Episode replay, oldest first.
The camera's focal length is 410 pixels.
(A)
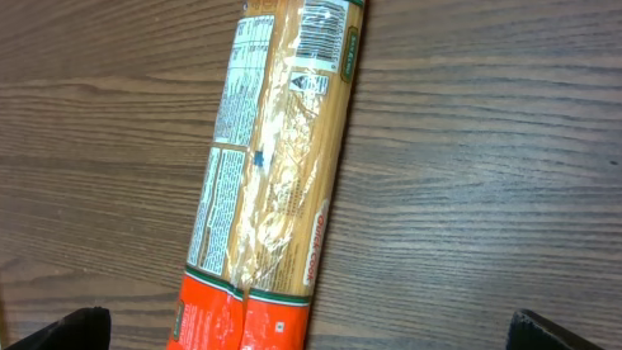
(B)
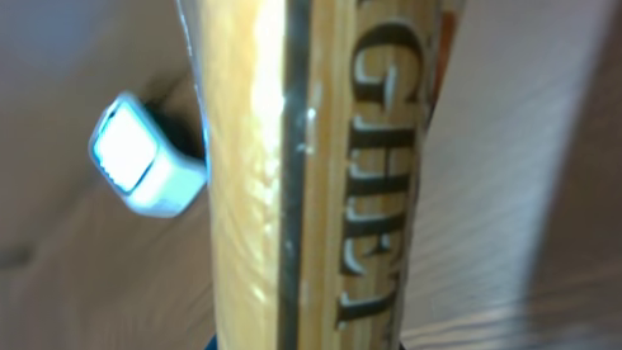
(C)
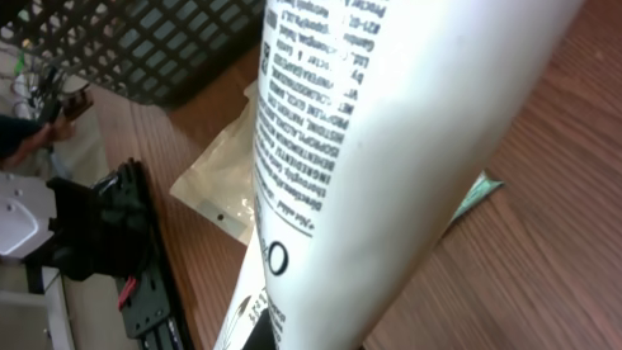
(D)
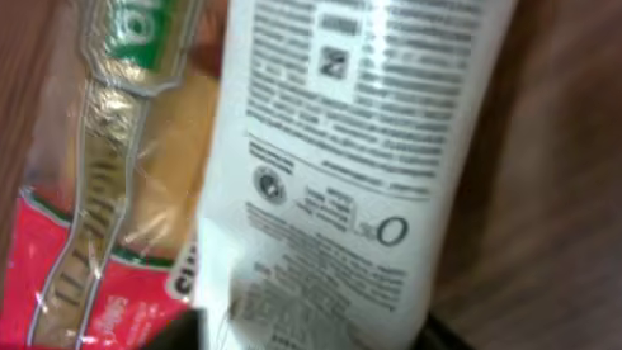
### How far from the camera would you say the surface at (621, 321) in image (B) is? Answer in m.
Around 0.232 m

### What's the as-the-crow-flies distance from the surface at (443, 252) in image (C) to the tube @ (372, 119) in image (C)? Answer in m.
Around 0.362 m

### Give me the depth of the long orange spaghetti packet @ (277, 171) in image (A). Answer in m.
Around 0.238 m

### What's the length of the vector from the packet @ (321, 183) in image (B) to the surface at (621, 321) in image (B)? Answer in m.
Around 0.264 m

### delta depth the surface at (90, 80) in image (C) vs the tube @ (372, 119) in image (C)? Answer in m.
Around 0.464 m

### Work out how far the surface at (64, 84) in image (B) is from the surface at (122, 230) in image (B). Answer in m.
Around 0.236 m

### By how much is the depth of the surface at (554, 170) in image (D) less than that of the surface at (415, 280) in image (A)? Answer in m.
0.124 m

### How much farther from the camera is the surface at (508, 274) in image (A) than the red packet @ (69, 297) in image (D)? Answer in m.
0.085 m

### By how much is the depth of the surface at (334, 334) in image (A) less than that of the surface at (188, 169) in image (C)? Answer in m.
0.288 m

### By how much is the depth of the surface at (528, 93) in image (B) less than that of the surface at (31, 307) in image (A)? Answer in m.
0.068 m

